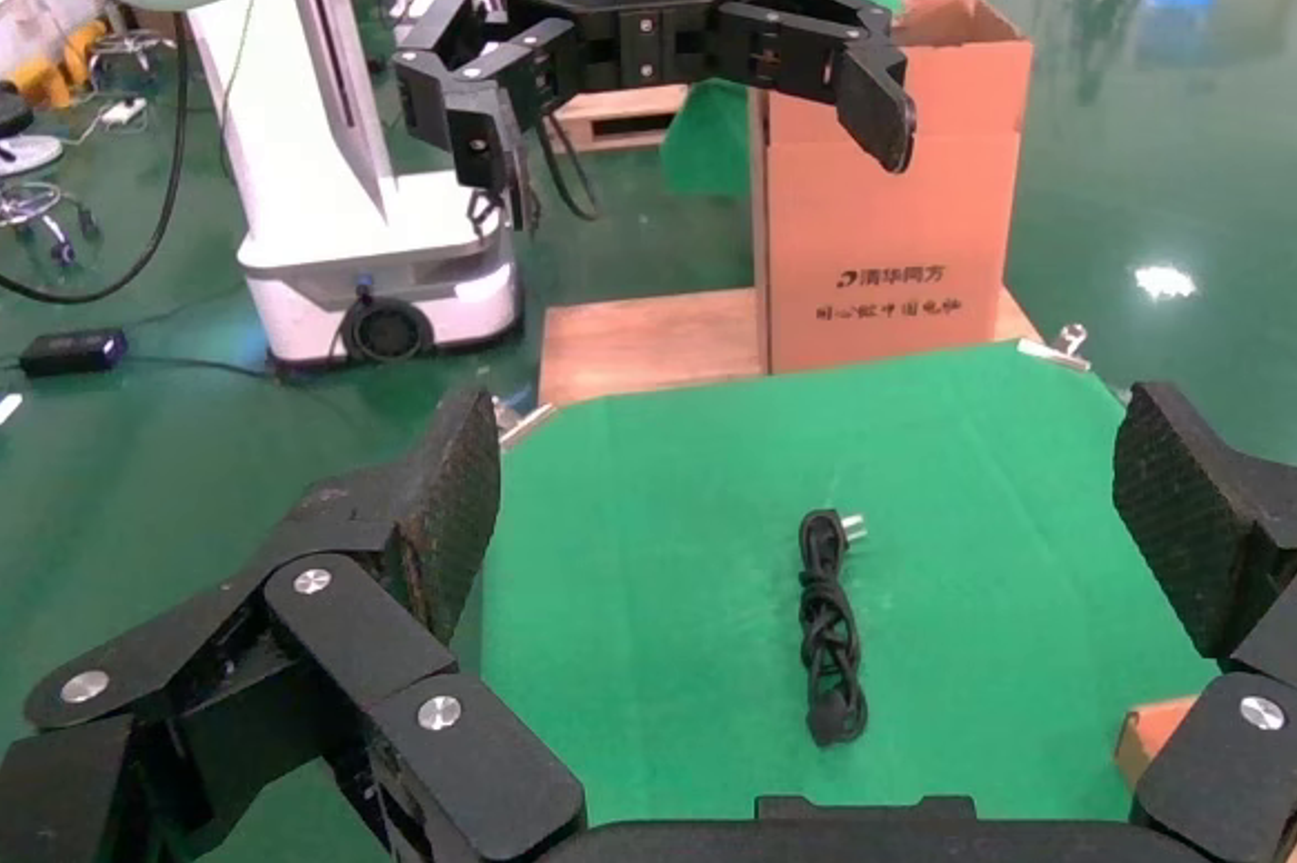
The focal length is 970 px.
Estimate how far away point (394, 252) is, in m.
2.149
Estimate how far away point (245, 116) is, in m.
2.049
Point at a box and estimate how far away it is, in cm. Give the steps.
Location: (886, 243)
Endpoints: (764, 181), (1013, 186)
Size in the image = √((1013 − 764)² + (186 − 181)²) = 249 px
Actual size ≈ 39.9 cm
Distance = focal length × actual size / size in the image = 970 × 39.9 / 249 = 155.4 cm
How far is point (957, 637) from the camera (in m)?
0.704
